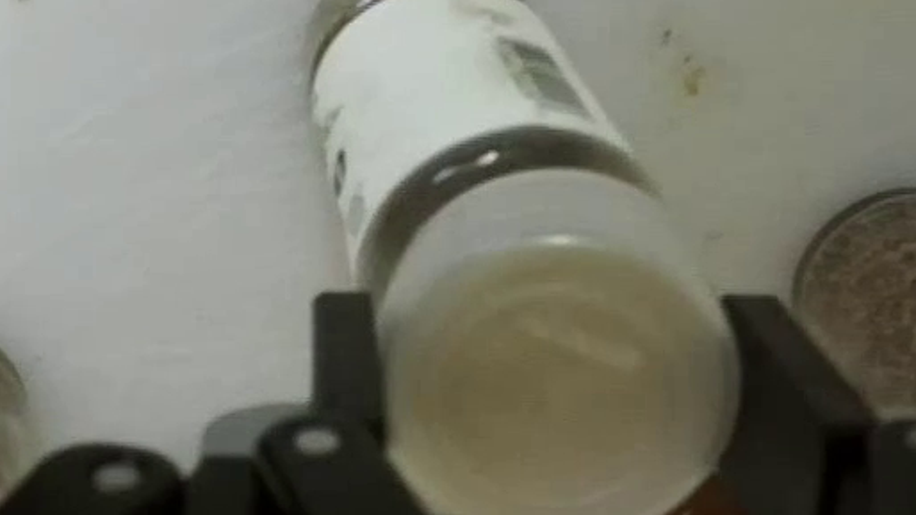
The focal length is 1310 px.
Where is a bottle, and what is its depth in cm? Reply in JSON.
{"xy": [556, 346], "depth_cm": 15.4}
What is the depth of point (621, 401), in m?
0.157
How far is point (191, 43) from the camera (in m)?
0.251
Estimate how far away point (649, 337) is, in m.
0.155
